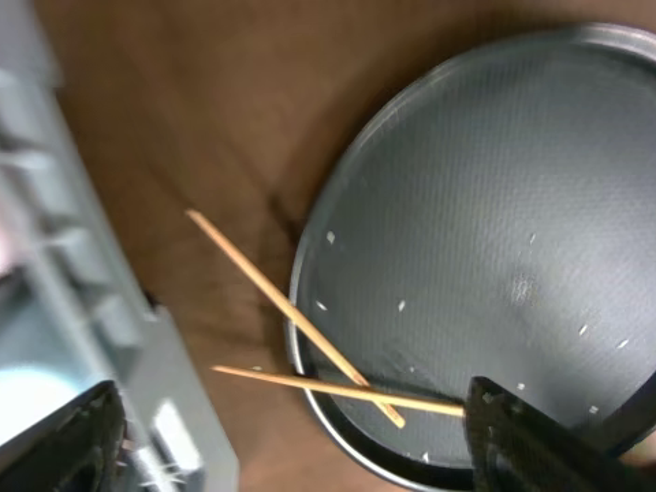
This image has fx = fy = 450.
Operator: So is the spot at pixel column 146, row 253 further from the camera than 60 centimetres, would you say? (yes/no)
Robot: no
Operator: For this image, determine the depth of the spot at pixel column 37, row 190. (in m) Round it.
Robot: 0.21
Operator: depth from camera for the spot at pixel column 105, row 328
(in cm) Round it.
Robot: 23
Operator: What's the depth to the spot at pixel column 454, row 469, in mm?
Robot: 391
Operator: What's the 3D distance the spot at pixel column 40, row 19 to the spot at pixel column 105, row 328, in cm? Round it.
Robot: 18
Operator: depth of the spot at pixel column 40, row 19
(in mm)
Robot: 240
